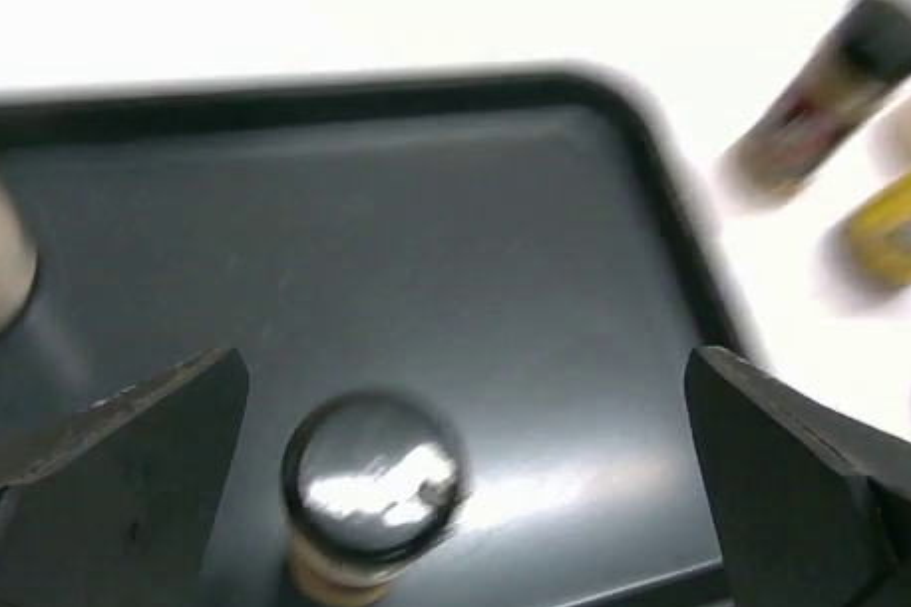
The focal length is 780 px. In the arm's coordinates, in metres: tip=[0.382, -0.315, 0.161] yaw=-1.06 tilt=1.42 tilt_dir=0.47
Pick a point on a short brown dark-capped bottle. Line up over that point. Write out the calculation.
Short brown dark-capped bottle: pixel (372, 492)
Where the gripper would land: (423, 437)
Error right in the image: about -0.011 m
Error up in the image: about -0.013 m
Image right, in the arm's axes = (cos(yaw), sin(yaw)) = (cos(-1.06), sin(-1.06)) = (0.489, -0.872)
Image up, in the arm's axes = (-sin(yaw), cos(yaw)) = (0.872, 0.489)
Move = error right * image right + error up * image up = -0.011 * (0.489, -0.872) + (-0.013) * (0.872, 0.489) = (-0.017, 0.003) m
Goal = tip + move = (0.382, -0.315) + (-0.017, 0.003) = (0.365, -0.312) m
Length of the move = sqrt((-0.017)^2 + 0.003^2) = 0.017 m
Already lined up (within 0.02 m)? 0.017 < 0.02, so yes
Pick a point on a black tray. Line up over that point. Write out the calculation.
Black tray: pixel (522, 229)
Where the gripper would land: (423, 437)
Error right in the image: about 0.055 m
Error up in the image: about 0.131 m
Image right, in the arm's axes = (cos(yaw), sin(yaw)) = (cos(-1.06), sin(-1.06)) = (0.489, -0.872)
Image up, in the arm's axes = (-sin(yaw), cos(yaw)) = (0.872, 0.489)
Move = error right * image right + error up * image up = 0.055 * (0.489, -0.872) + 0.131 * (0.872, 0.489) = (0.141, 0.016) m
Goal = tip + move = (0.382, -0.315) + (0.141, 0.016) = (0.523, -0.299) m
Length of the move = sqrt(0.141^2 + 0.016^2) = 0.142 m
Already lined up (within 0.02 m)? 0.142 >= 0.02, so no
